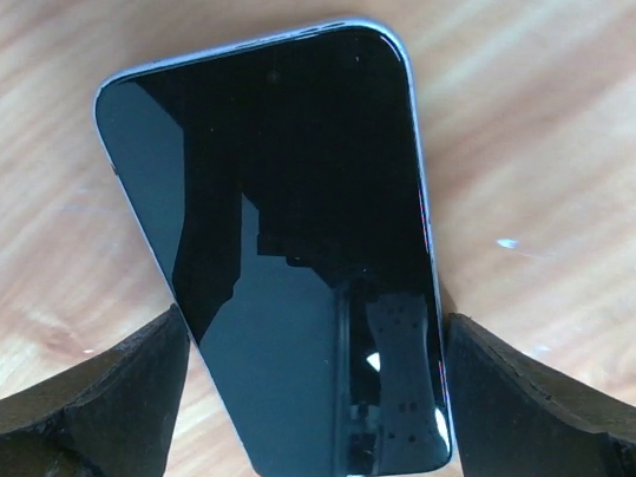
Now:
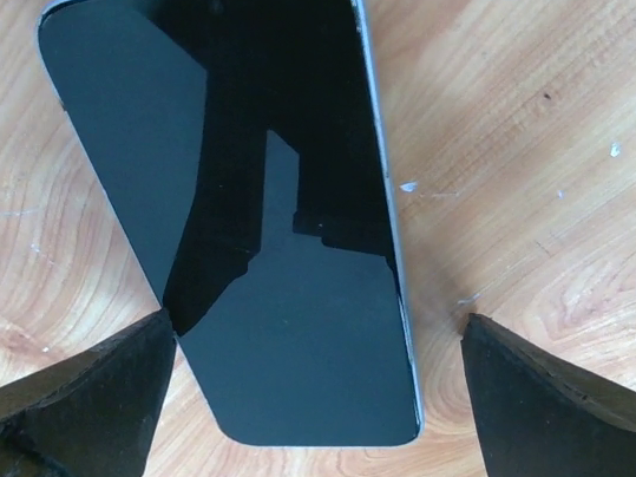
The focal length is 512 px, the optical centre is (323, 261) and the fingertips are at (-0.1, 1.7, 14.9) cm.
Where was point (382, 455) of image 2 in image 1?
out of view
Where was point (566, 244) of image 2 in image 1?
[634, 315]
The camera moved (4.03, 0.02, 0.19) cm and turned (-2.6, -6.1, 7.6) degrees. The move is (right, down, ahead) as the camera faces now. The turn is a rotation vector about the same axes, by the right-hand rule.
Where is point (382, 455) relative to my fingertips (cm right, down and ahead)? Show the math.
In image 1: out of view, so can't triangulate
Depth by eye ~ 19.1 cm
Right of the camera = (x - centre x) * depth / focal length = (382 - 323) * 19.1 / 512 = 2.2 cm
Down from the camera = (y - centre y) * depth / focal length = (455 - 261) * 19.1 / 512 = 7.2 cm
Offset = (right, down, depth) - fingertips = (2.2, 7.2, 19.1) - (-0.1, 1.7, 14.9) = (2.3, 5.5, 4.2) cm
Between the fingers? no
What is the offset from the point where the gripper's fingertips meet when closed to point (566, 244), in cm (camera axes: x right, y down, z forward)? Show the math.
In image 1: (634, 315)
Lens distortion: small
Corrected for the turn = (634, 315) rotated by (2.6, 6.1, -7.6) degrees = (717, 246)
Parallax in x = 717 - 566 = 151 px
Pixels from centre = 717 - 323 = 394 px
Depth = (focal length * move right - pixels from centre * move ahead) / parallax = (512 * 4.03 - 394 * 0.19) / 151 = (2063.36 - 74.86) / 151 = 1988.5 / 151 = 13.2 cm
Right of the camera = (x - centre x) * depth / focal length = (566 - 323) * 13.2 / 512 = 6.3 cm
Down from the camera = (y - centre y) * depth / focal length = (244 - 261) * 13.2 / 512 = -0.4 cm
Offset = (right, down, depth) - fingertips = (6.3, -0.4, 13.2) - (-0.1, 1.7, 14.9) = (6.4, -2.1, -1.7) cm
Between the fingers? no
